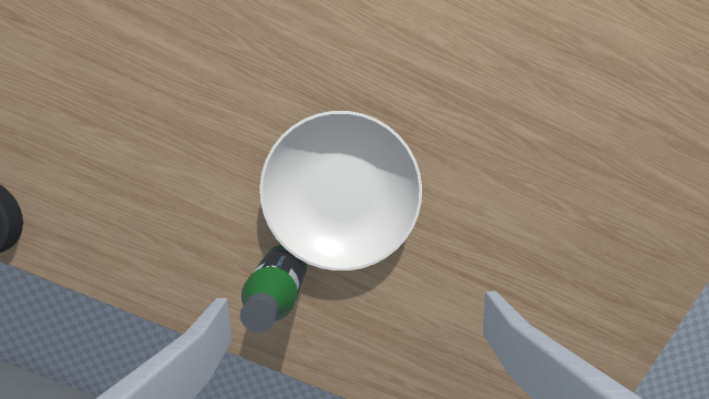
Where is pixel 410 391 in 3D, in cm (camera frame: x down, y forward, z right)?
(23.9, 44.5, 7.0)

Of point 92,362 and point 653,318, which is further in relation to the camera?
point 92,362

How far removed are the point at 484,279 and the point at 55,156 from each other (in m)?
0.502

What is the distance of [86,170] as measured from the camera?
0.396 meters

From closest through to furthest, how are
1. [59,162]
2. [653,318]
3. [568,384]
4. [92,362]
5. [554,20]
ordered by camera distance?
[568,384]
[554,20]
[59,162]
[653,318]
[92,362]

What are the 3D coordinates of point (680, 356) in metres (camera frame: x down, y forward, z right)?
(0.581, 1.323, 1.208)

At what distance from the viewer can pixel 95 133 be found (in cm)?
38.8

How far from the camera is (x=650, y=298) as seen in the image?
1.377ft

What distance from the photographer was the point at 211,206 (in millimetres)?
403

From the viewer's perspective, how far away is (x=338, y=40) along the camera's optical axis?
36.9 cm

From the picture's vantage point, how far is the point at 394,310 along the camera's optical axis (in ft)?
1.393

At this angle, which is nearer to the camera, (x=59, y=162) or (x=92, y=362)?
(x=59, y=162)

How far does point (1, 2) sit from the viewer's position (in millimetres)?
365

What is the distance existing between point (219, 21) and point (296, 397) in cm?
137.4

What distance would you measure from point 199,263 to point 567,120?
439 mm

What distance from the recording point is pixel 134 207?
40.4 cm

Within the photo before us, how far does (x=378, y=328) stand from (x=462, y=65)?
0.311 metres
